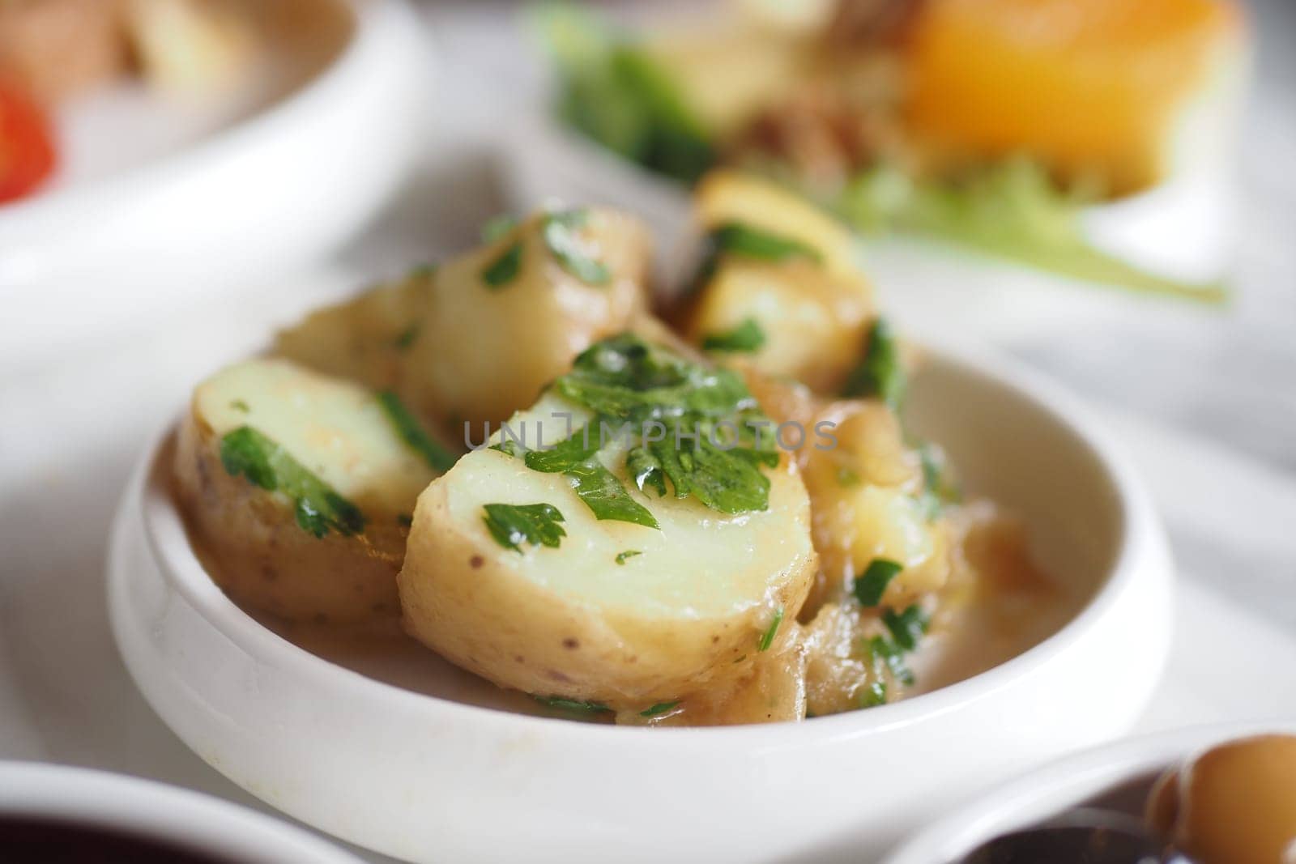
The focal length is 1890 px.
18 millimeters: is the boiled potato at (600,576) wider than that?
yes
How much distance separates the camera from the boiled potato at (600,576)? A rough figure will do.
~18 centimeters
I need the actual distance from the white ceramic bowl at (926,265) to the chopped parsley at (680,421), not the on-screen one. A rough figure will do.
~17 centimeters
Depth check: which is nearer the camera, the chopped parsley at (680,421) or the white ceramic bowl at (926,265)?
the chopped parsley
